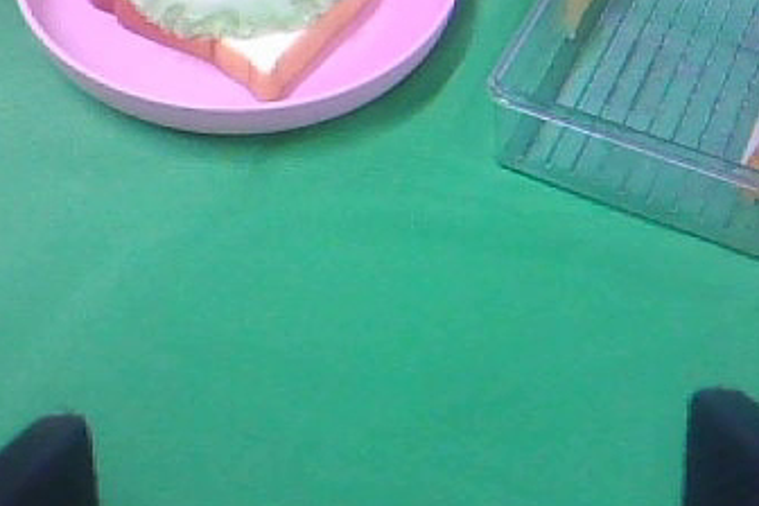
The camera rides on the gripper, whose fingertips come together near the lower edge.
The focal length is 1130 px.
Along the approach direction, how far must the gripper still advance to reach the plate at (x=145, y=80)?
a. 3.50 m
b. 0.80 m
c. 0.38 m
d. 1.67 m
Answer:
c
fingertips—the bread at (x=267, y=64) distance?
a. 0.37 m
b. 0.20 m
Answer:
a
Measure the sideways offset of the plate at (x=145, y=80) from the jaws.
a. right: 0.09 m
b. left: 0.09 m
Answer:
b
